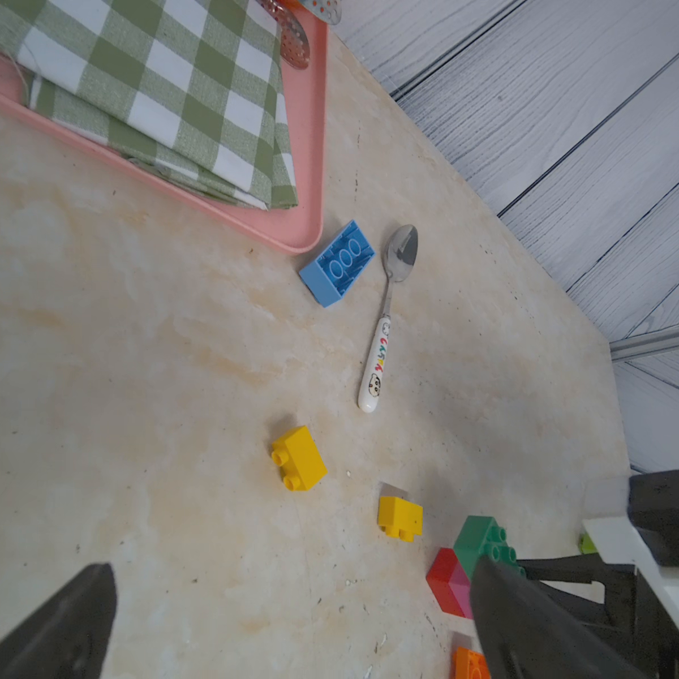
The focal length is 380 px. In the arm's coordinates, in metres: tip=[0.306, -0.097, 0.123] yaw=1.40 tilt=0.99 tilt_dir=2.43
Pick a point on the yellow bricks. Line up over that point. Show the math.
Yellow bricks: at (298, 459)
Spot straight below the gripper: (138, 540)
Gap right in the image ~ 0.085 m
Gap up in the image ~ 0.038 m
Image right, in the arm's axes = (cos(yaw), sin(yaw)) = (cos(1.40), sin(1.40)) = (0.170, 0.985)
Image up, in the arm's axes = (-sin(yaw), cos(yaw)) = (-0.985, 0.170)
Move = gap right * image right + gap up * image up = 0.085 * (0.170, 0.985) + 0.038 * (-0.985, 0.170) = (-0.023, 0.090) m
New position = tip + move = (0.306, -0.097) + (-0.023, 0.090) = (0.283, -0.007) m
Distance to move = sqrt((-0.023)**2 + 0.090**2) = 0.093 m
Already lined up (within 0.02 m)? 0.093 >= 0.02, so no
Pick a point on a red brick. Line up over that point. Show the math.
Red brick: at (443, 579)
Spot straight below the gripper: (138, 540)
Gap right in the image ~ 0.223 m
Gap up in the image ~ -0.037 m
Image right, in the arm's axes = (cos(yaw), sin(yaw)) = (cos(1.40), sin(1.40)) = (0.170, 0.985)
Image up, in the arm's axes = (-sin(yaw), cos(yaw)) = (-0.985, 0.170)
Move = gap right * image right + gap up * image up = 0.223 * (0.170, 0.985) + (-0.037) * (-0.985, 0.170) = (0.074, 0.213) m
New position = tip + move = (0.306, -0.097) + (0.074, 0.213) = (0.380, 0.116) m
Distance to move = sqrt(0.074**2 + 0.213**2) = 0.225 m
Already lined up (within 0.02 m)? 0.225 >= 0.02, so no
